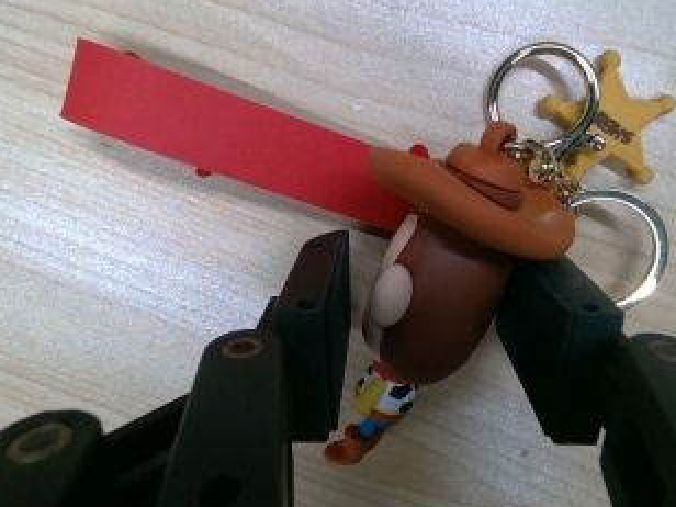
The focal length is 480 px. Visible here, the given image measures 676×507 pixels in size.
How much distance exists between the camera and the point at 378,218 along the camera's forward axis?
0.321ft

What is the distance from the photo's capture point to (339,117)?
0.107 m

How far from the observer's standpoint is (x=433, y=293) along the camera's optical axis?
7.7 cm

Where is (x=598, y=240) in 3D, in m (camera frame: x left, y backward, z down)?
(-0.061, -0.106, -0.003)

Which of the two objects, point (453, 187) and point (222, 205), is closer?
point (453, 187)

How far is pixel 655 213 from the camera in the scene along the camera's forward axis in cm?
10.3

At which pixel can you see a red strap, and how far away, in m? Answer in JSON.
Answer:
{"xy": [218, 134], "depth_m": 0.098}

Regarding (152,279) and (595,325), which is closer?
(595,325)

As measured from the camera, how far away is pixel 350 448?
0.091 metres

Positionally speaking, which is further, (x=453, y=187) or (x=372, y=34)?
(x=372, y=34)

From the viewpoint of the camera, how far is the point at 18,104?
0.112m

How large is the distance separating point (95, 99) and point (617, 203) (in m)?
0.113

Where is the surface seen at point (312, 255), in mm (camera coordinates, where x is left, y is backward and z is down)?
(4, -87, 0)

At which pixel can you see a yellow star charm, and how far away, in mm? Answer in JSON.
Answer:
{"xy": [611, 121], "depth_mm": 101}

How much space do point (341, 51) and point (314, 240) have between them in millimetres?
42

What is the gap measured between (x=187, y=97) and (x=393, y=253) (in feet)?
0.168

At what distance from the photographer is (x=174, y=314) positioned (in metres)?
0.116

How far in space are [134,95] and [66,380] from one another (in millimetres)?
70

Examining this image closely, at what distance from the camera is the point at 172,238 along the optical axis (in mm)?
114
